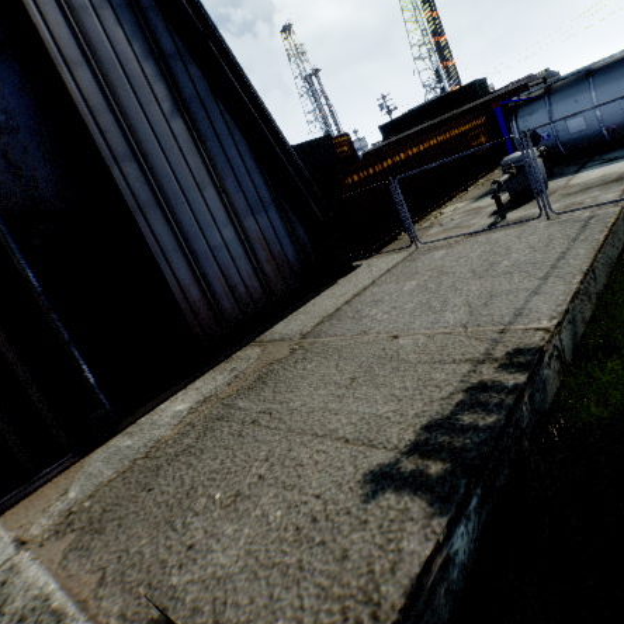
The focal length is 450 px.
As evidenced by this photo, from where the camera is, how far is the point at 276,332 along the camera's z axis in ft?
29.9

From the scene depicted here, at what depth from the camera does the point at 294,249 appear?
10.5 meters

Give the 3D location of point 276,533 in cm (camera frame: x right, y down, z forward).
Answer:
(-25, 172, 379)

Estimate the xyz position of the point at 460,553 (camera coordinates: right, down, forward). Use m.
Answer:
(1.03, 1.63, 3.16)

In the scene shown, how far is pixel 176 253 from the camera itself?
8.70 m

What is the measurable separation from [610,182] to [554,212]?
8.99 ft

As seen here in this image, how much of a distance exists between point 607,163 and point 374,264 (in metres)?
8.50

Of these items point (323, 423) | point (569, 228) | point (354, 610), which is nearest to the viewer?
point (354, 610)

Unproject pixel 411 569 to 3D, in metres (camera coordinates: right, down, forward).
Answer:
(0.63, 1.58, 2.91)

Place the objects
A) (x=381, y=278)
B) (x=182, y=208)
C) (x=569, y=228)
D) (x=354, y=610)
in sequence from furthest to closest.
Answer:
(x=381, y=278), (x=182, y=208), (x=569, y=228), (x=354, y=610)

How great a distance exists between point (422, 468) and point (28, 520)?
505 cm

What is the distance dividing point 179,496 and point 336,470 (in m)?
1.83

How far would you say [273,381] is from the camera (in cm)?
677

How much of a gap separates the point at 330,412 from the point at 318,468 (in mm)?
922

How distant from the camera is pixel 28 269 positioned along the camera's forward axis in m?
7.00

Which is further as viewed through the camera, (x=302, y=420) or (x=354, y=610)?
(x=302, y=420)

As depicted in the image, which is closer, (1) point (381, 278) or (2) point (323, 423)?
(2) point (323, 423)

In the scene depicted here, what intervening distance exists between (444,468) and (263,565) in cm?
151

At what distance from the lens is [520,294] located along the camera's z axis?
5.76 meters

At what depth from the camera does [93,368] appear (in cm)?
769

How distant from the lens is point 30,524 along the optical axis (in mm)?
5965

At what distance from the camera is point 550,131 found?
50.4 feet

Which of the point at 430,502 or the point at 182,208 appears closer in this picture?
the point at 430,502
